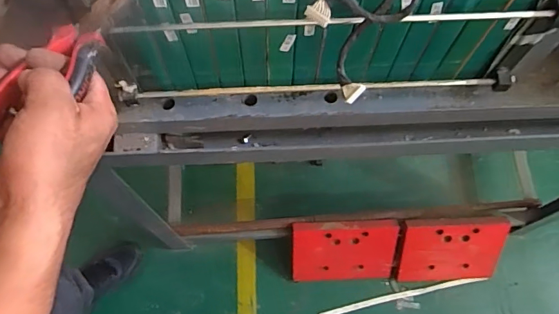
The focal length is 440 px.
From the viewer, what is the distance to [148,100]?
0.589 meters

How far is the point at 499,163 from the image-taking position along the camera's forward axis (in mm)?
1316

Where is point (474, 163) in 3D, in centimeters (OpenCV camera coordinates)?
(59.3, 2.1, 133.4)

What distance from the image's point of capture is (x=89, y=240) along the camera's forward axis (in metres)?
1.226

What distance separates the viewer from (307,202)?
1315 millimetres

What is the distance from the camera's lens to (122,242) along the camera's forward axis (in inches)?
48.18

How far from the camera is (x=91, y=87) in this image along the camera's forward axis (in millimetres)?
335

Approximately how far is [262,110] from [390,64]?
0.177 m

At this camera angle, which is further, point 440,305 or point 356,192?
point 356,192

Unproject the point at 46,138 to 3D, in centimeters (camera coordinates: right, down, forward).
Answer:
(-14.8, -1.2, 27.9)

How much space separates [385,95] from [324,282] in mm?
759

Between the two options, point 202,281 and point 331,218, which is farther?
point 202,281

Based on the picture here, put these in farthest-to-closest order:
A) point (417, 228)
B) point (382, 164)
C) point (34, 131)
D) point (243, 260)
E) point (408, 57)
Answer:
1. point (382, 164)
2. point (243, 260)
3. point (417, 228)
4. point (408, 57)
5. point (34, 131)

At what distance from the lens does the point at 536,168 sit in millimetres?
1289

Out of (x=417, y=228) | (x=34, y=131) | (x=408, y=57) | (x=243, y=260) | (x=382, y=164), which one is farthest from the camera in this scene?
(x=382, y=164)

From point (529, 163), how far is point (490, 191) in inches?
5.59

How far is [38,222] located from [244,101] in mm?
354

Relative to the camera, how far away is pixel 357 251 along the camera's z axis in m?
1.143

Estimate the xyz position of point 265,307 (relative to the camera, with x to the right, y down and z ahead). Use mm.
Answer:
(-40, 417, 1215)

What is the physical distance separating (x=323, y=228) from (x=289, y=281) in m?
0.213

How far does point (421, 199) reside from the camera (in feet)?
4.277

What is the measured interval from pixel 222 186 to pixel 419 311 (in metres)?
0.661
